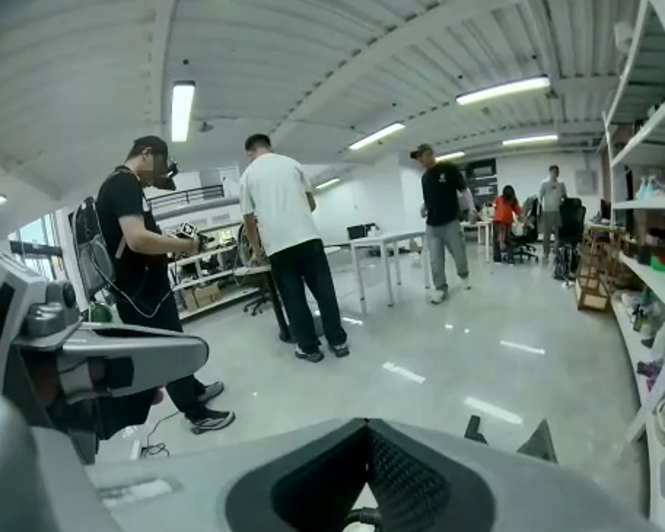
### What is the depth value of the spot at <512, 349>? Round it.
Roughly 1.1 m

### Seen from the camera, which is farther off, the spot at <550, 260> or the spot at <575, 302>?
The spot at <550, 260>

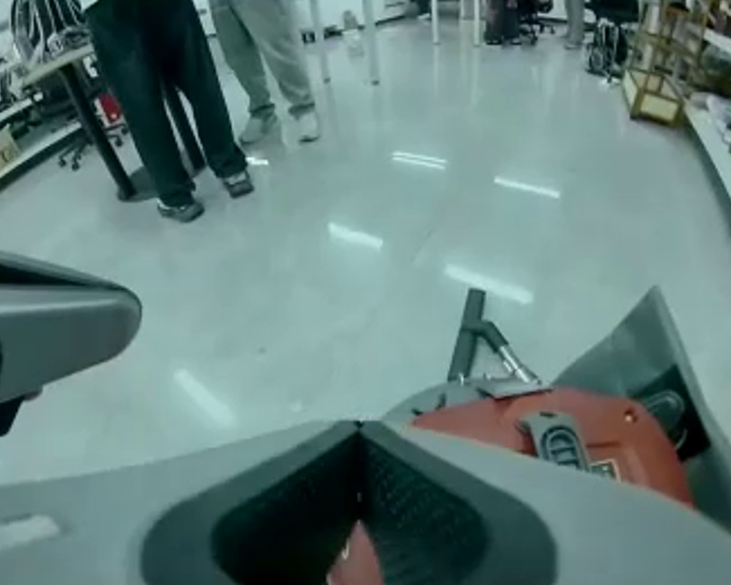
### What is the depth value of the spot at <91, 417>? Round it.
Roughly 0.7 m

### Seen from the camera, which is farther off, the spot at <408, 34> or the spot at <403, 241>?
The spot at <408, 34>

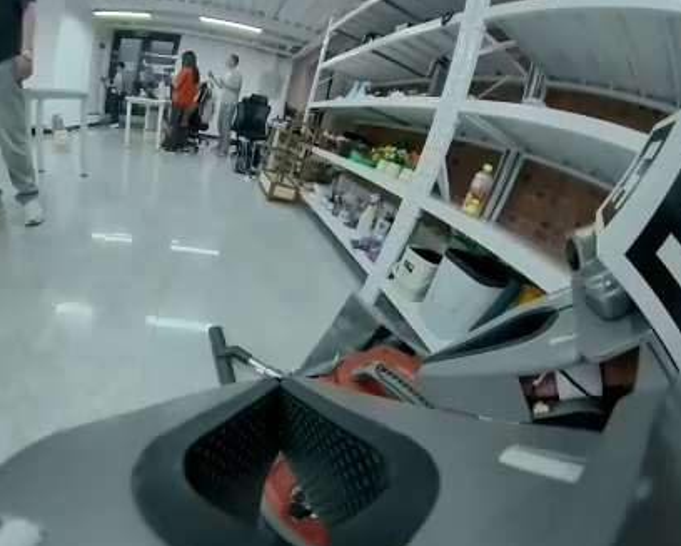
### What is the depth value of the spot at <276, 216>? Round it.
Roughly 2.0 m

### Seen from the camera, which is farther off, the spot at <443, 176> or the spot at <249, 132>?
The spot at <249, 132>

